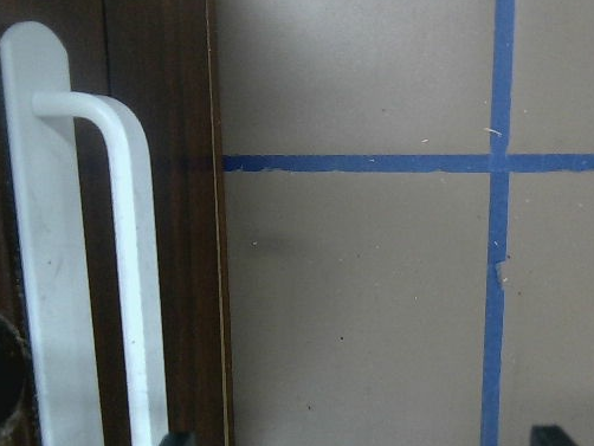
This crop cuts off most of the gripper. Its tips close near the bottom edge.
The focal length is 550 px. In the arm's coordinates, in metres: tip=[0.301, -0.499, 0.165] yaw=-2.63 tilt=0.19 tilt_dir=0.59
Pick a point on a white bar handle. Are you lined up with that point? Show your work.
White bar handle: pixel (131, 288)
Where the gripper would land: (395, 307)
Offset right in the image ~ -0.070 m
Offset up in the image ~ 0.044 m
Image right, in the arm's axes = (cos(yaw), sin(yaw)) = (cos(-2.63), sin(-2.63)) = (-0.872, -0.490)
Image up, in the arm's axes = (-sin(yaw), cos(yaw)) = (0.490, -0.872)
Move = offset right * image right + offset up * image up = -0.070 * (-0.872, -0.490) + 0.044 * (0.490, -0.872) = (0.083, -0.004) m
New position = tip + move = (0.301, -0.499) + (0.083, -0.004) = (0.384, -0.503) m
Length of the move = sqrt(0.083**2 + (-0.004)**2) = 0.083 m
Lined up (within 0.02 m)? 0.083 >= 0.02, so no
